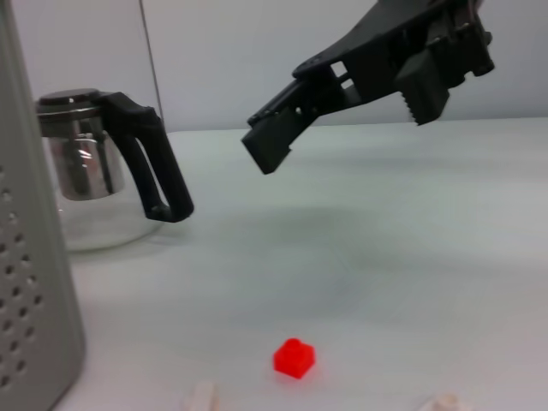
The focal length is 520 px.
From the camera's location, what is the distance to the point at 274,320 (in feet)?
1.02

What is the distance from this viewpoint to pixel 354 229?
1.375ft

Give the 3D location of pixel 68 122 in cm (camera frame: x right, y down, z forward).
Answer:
(-15.1, -6.6, 39.8)

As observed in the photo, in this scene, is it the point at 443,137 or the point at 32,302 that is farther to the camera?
the point at 443,137

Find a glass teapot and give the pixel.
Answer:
(104, 171)

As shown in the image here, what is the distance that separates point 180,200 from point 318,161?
0.24 metres

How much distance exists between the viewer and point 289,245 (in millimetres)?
405

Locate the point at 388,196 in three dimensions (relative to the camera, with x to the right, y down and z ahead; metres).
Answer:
(0.110, -0.012, 0.480)

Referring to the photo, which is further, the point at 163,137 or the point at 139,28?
the point at 139,28

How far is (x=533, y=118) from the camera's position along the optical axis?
689 millimetres

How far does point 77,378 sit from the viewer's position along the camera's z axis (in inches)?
10.93

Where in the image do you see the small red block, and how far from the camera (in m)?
[294,358], 0.261 m

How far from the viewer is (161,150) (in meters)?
0.40

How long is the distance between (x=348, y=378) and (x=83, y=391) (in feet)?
0.44

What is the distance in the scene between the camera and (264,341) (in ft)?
0.96

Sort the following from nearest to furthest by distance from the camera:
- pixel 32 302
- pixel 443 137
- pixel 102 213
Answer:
pixel 32 302, pixel 102 213, pixel 443 137

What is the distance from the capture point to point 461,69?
239 mm

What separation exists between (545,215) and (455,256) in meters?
0.10

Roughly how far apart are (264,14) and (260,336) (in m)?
0.57
